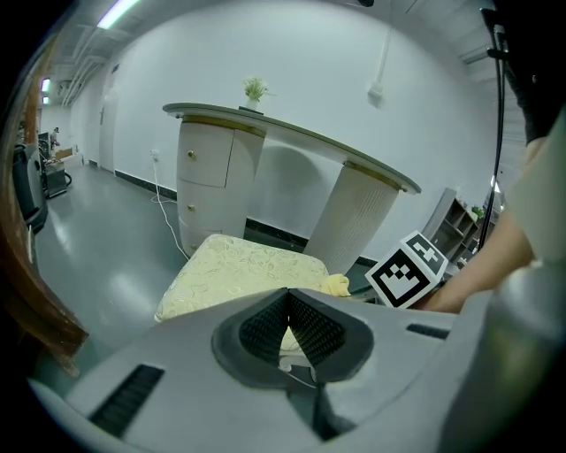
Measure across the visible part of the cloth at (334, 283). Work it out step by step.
Actual span: about 5.6 cm
Opposite edges: (322, 280), (348, 288)
Span in pixels = sqrt((348 - 322)^2 + (288 - 280)^2) = 27 px
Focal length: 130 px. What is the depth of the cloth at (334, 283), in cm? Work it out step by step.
Depth = focal length * actual span / span in pixels = 130 * 5.6 / 27 = 27.0 cm
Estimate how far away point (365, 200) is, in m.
0.471
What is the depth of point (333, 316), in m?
0.062
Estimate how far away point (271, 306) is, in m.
0.081
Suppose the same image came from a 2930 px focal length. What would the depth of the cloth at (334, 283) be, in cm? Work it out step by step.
Depth = focal length * actual span / span in pixels = 2930 * 5.6 / 27 = 607.7 cm
